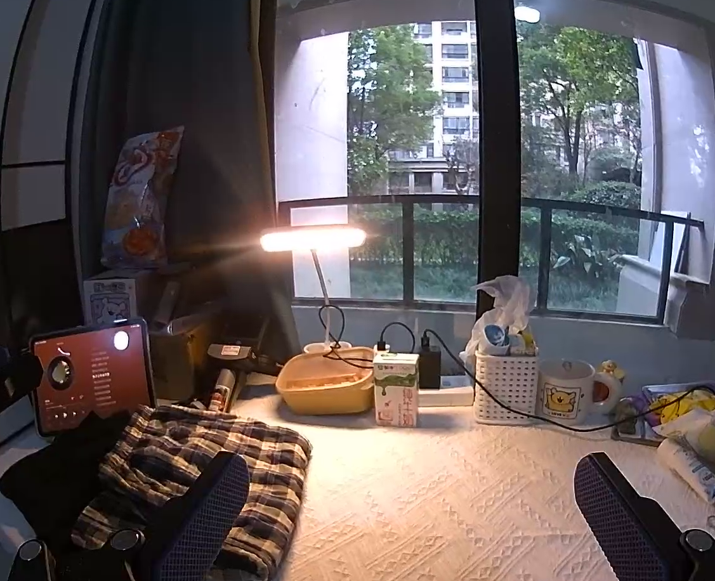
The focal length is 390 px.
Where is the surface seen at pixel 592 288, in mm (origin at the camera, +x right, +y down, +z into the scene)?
(1345, -48, 1969)

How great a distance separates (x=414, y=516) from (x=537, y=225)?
193.0cm

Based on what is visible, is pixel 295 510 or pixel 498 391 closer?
pixel 295 510

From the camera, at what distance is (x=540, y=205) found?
1924 millimetres

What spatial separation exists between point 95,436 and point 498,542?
0.571 m

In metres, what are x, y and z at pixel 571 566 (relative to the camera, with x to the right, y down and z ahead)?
(0.200, 0.263, 0.262)

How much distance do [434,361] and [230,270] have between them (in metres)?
0.401

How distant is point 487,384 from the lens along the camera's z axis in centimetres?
54.1

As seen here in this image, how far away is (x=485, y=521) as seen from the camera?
0.351m

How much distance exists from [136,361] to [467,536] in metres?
0.568

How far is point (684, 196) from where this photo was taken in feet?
5.611

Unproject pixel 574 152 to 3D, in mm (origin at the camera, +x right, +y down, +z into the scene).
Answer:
(1263, -883, 1995)

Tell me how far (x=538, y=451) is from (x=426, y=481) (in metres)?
0.168

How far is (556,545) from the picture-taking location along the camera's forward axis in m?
0.296

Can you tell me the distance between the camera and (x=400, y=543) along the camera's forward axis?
335 mm

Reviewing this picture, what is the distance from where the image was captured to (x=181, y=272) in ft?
2.324

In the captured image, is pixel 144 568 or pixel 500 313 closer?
pixel 144 568

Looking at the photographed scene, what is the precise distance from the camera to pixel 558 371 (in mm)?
537

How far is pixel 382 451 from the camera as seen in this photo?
508 millimetres

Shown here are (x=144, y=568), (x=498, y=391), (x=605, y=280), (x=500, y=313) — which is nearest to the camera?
(x=144, y=568)

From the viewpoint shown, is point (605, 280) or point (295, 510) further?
point (605, 280)

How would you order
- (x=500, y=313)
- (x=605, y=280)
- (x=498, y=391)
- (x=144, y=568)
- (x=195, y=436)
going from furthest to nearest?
(x=605, y=280) → (x=500, y=313) → (x=498, y=391) → (x=195, y=436) → (x=144, y=568)

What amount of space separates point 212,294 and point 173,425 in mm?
313
